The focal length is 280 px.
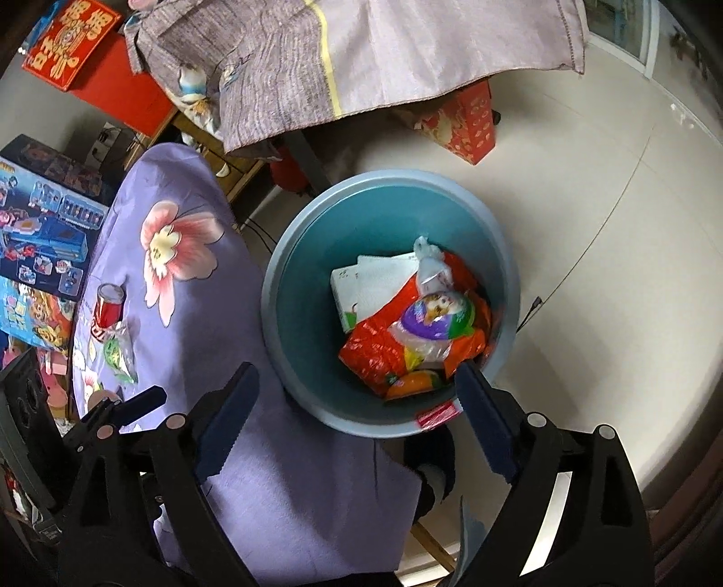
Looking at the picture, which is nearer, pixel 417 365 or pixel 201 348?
pixel 201 348

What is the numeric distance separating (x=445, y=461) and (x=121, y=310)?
2.185 feet

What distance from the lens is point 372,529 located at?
0.164m

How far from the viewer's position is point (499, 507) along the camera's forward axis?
0.439 metres

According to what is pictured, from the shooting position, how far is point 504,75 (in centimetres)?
65.7

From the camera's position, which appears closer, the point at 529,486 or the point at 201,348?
the point at 529,486

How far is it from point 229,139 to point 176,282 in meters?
0.302

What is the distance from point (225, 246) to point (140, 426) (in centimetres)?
26.9

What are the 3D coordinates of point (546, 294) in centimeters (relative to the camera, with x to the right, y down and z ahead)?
(42.5, 0.7, 52.0)

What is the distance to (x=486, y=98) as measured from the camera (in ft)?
1.538

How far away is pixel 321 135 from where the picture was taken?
94.0 centimetres

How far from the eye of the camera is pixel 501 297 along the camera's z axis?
195 millimetres

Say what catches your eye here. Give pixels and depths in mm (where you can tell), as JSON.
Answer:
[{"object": "purple floral tablecloth", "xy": [190, 316], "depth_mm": 214}, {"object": "pale tiled floor", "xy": [610, 249]}, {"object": "blue trash bin", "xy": [289, 289], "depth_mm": 290}, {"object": "green wrapper", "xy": [120, 357]}, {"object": "red can", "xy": [107, 312]}, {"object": "white carton", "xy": [366, 280], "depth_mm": 322}]

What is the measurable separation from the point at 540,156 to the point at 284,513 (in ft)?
2.878

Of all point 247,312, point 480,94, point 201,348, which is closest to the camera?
point 201,348

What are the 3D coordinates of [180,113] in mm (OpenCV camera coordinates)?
(-469, -471, 509)

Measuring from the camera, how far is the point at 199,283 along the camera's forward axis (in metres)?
0.233

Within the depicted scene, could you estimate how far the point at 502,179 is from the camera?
2.016 feet
